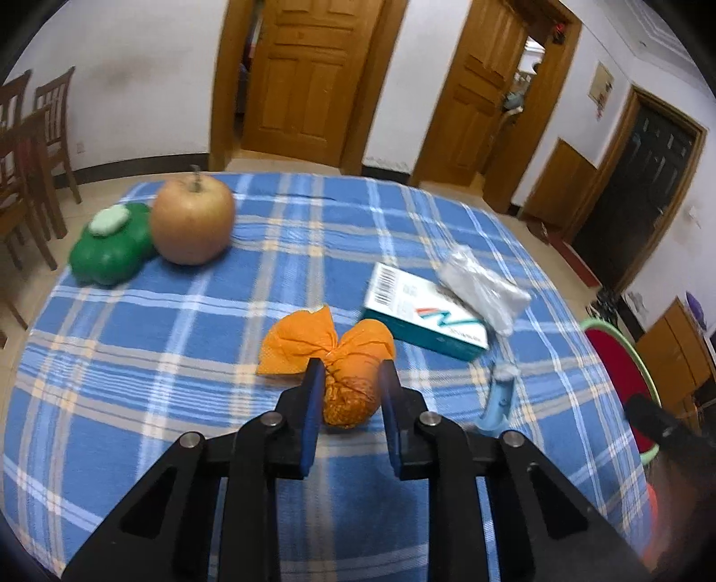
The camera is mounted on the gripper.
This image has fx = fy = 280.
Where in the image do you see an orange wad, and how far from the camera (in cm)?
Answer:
(345, 358), 12.2 cm
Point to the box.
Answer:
(425, 313)
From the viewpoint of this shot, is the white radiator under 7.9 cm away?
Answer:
This photo doesn't show any white radiator.
